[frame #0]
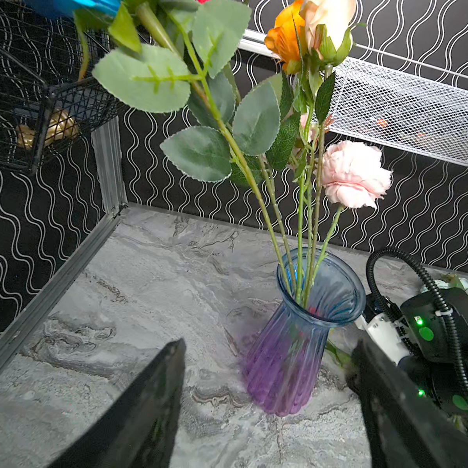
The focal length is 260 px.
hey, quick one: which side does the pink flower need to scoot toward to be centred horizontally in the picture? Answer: Left
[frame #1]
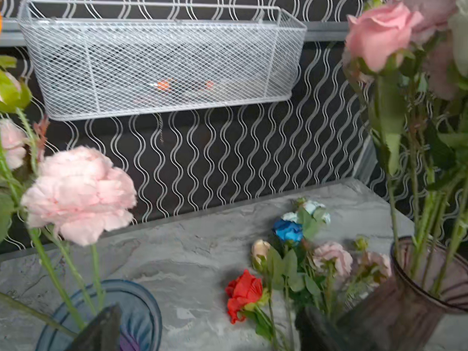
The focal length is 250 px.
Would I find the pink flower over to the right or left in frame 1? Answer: Left
